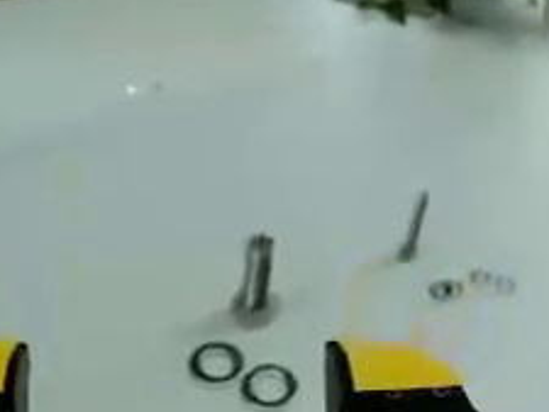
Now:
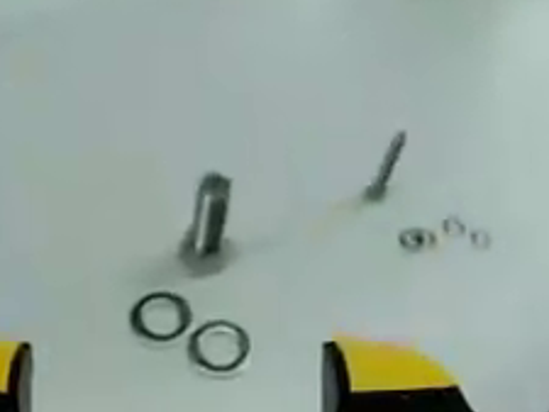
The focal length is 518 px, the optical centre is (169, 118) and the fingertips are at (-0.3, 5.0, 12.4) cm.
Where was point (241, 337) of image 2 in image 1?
[288, 378]
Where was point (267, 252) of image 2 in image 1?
[309, 306]
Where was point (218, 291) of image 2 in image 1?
[267, 340]
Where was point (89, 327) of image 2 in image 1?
[147, 373]
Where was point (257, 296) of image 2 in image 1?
[301, 342]
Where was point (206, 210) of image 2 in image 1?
[254, 267]
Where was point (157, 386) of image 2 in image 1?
out of view
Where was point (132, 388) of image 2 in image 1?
out of view
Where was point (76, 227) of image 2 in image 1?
[137, 290]
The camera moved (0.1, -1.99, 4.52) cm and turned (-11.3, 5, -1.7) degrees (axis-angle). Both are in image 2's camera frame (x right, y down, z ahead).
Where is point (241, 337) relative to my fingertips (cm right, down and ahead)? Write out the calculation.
In image 1: (288, 378)
Lens distortion: too large to triangulate
Depth ≈ 27.2 cm
Right of the camera ≈ 4.1 cm
Down from the camera ≈ 12.3 cm
Offset = (right, down, depth) - fingertips = (4.1, 12.3, 27.2) - (-0.3, 5.0, 12.4) = (4.4, 7.3, 14.8) cm
Between the fingers? no
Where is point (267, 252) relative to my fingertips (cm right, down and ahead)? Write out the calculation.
In image 1: (309, 306)
Lens distortion: too large to triangulate
Depth ≈ 32.0 cm
Right of the camera ≈ 6.3 cm
Down from the camera ≈ 8.5 cm
Offset = (right, down, depth) - fingertips = (6.3, 8.5, 32.0) - (-0.3, 5.0, 12.4) = (6.6, 3.5, 19.6) cm
Between the fingers? no
